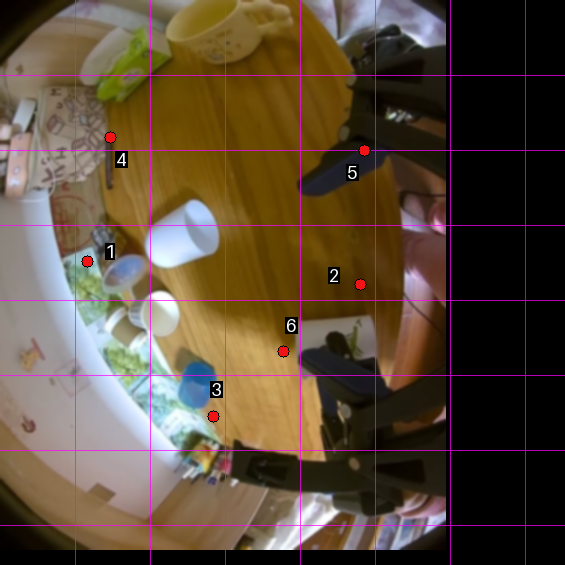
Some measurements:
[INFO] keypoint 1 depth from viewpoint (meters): 0.379
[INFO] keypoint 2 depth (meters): 0.210
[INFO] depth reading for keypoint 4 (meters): 0.278
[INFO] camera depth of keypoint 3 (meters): 0.466
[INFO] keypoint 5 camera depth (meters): 0.061
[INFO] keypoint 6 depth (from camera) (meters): 0.288
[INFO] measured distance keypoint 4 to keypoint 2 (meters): 0.466
